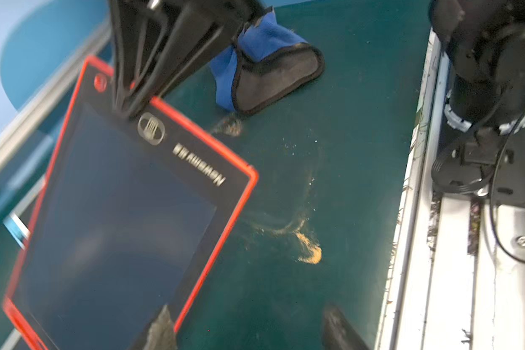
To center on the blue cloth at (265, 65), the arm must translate right.
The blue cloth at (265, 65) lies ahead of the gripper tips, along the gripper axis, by 37.9 centimetres.
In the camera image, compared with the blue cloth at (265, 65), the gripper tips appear lower.
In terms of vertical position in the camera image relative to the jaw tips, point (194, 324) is further down.
